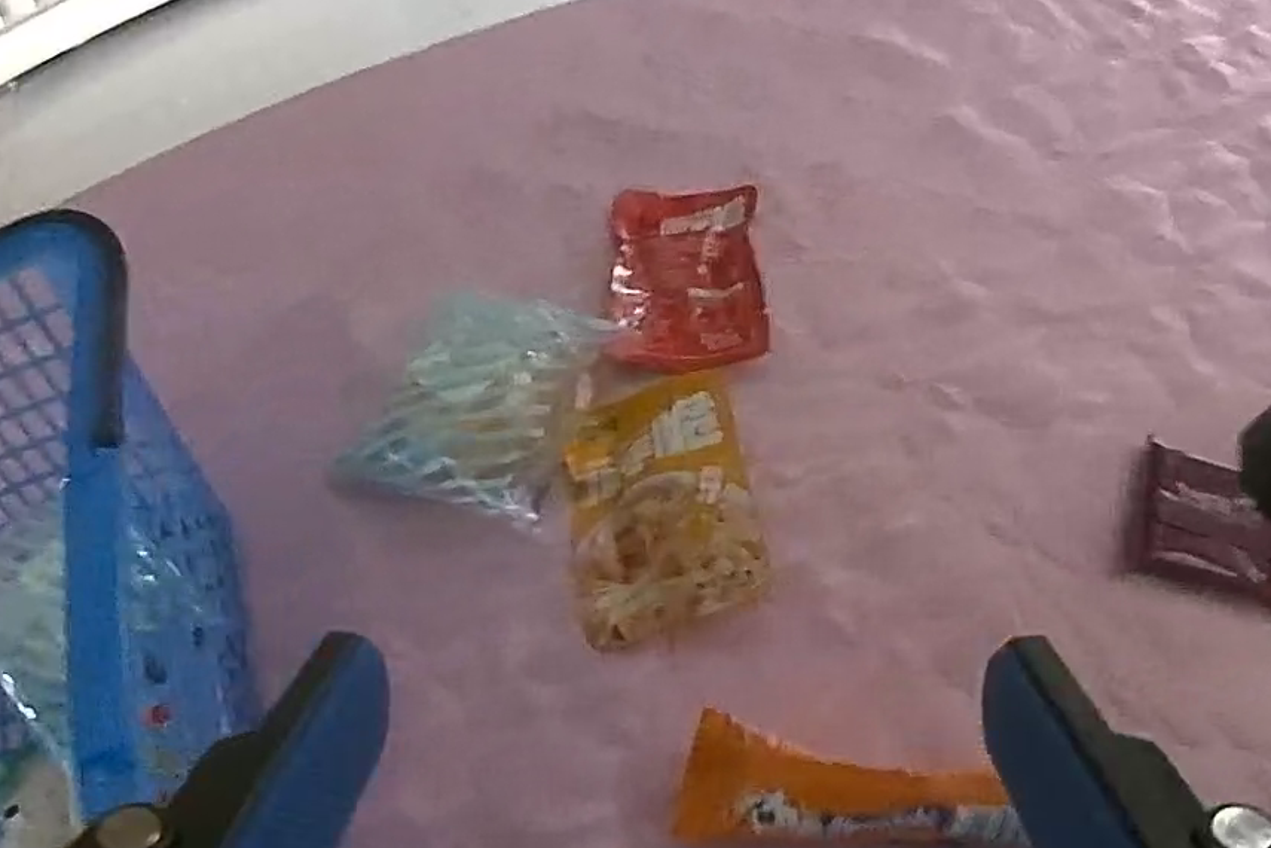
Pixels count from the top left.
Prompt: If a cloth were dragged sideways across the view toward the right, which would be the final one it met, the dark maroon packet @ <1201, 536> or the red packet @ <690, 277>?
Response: The dark maroon packet

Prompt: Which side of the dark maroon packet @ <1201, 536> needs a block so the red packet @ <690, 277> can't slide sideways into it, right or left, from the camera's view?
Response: Left

